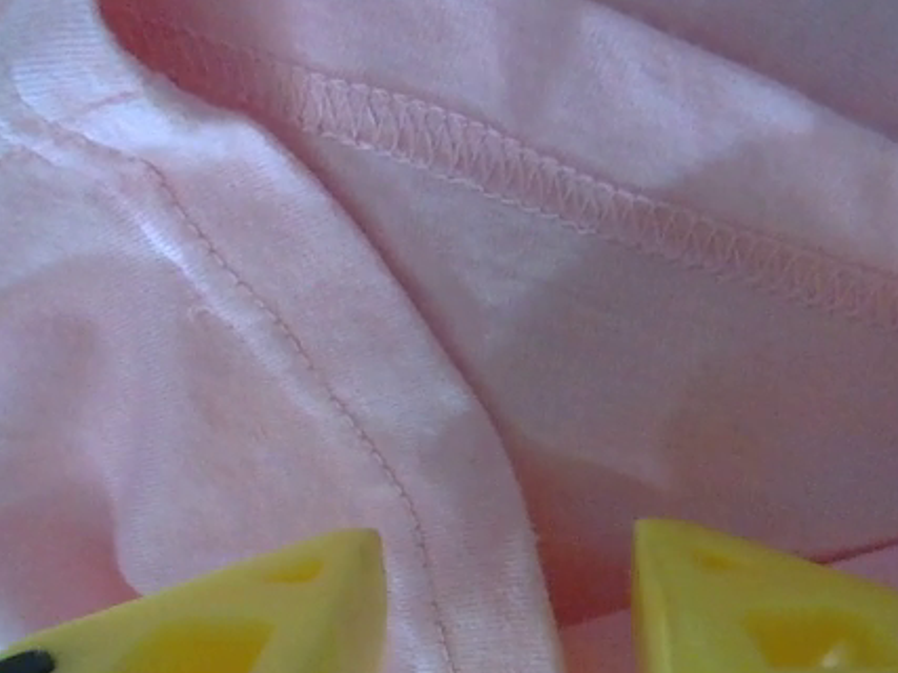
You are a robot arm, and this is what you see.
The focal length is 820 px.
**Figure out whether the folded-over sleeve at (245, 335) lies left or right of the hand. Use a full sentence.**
Relative to my fingers, the folded-over sleeve at (245, 335) is on my left.

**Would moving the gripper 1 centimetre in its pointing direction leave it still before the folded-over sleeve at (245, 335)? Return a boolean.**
True

